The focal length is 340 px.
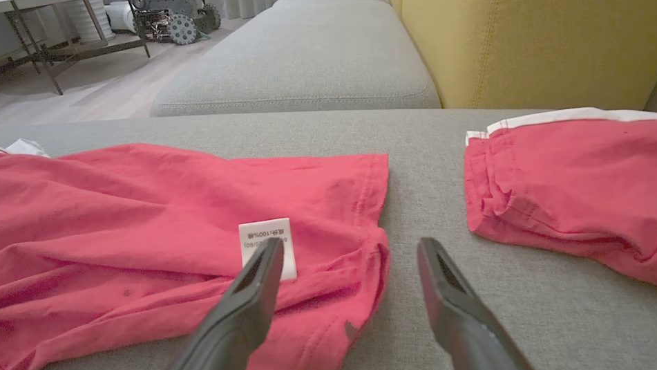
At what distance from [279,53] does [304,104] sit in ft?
0.62

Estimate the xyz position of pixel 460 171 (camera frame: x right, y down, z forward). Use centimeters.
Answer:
(11.5, -1.1, 29.2)

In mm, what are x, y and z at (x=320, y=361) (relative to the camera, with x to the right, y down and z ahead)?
(-4, 77, 142)

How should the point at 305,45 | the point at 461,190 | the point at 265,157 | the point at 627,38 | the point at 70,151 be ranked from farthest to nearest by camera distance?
1. the point at 305,45
2. the point at 627,38
3. the point at 70,151
4. the point at 265,157
5. the point at 461,190

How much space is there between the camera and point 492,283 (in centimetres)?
19.6

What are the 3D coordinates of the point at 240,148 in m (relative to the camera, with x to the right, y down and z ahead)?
(-0.088, -0.036, 0.356)

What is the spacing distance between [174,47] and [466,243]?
9.516ft

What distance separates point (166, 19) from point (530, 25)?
2888mm

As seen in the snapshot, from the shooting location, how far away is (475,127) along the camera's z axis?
0.37 m

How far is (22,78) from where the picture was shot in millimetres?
2268

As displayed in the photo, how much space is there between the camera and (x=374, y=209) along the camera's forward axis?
0.736ft

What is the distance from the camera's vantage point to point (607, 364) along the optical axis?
0.503 ft

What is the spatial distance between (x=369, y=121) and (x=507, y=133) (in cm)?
15.3

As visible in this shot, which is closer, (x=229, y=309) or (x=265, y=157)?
(x=229, y=309)

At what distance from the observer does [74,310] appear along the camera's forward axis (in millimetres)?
181

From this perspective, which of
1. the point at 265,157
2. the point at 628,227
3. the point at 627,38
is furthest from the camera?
the point at 627,38

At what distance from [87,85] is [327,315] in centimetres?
236.2

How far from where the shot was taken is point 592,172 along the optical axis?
22.7 centimetres

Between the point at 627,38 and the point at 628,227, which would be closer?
the point at 628,227

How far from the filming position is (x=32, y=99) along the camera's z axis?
186.5 cm

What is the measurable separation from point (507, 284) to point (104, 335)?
0.22 metres

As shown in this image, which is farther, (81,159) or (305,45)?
(305,45)

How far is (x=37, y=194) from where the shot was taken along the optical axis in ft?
0.78
